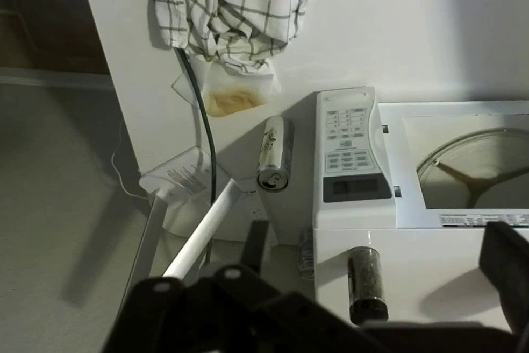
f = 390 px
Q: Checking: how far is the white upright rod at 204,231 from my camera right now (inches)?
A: The camera is 26.0 in from the white upright rod at 204,231.
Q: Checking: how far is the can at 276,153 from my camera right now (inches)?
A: The camera is 25.9 in from the can at 276,153.
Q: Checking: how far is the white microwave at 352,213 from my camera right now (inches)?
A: The camera is 18.6 in from the white microwave at 352,213.
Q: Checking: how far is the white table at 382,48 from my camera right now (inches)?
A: The camera is 25.1 in from the white table at 382,48.
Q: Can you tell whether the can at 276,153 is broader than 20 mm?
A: Yes
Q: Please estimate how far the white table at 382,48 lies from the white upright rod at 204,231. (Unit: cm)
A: I'd say 41.9 cm.
